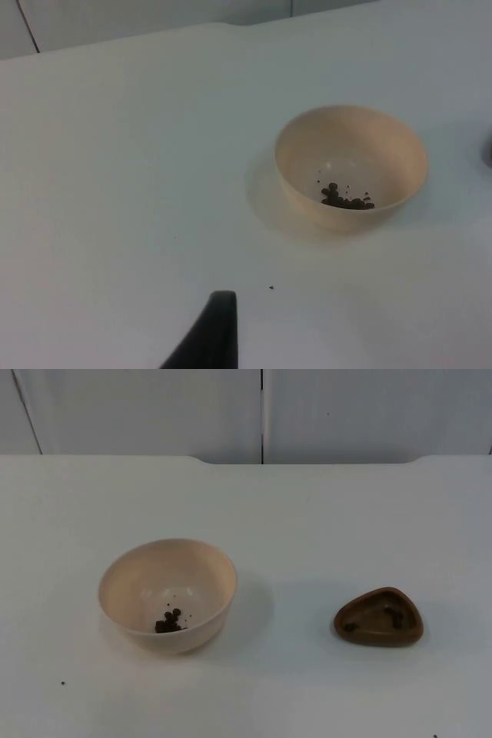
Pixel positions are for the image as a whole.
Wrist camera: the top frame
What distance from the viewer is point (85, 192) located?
52.2 cm

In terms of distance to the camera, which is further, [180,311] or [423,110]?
[423,110]

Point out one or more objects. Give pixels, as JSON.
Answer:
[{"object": "beans", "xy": [345, 203]}]

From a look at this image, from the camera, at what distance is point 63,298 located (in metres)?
0.44

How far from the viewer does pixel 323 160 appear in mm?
532

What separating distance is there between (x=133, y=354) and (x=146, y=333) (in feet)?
0.07

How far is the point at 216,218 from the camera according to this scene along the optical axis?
49.7 cm

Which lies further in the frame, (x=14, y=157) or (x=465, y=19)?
(x=465, y=19)

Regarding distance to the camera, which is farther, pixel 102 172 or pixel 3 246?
pixel 102 172

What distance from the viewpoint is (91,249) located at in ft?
1.55

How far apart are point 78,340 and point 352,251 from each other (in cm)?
26.6

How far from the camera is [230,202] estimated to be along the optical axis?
51.1 centimetres

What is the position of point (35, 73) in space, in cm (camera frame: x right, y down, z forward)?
(-29.9, -16.8, 66.8)

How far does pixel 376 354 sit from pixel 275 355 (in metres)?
0.09

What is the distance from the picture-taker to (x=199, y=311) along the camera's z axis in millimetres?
104

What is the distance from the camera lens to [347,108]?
500 mm

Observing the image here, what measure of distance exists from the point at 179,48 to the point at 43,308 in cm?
43.2

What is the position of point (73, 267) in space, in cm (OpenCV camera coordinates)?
(-17.0, 7.3, 45.9)
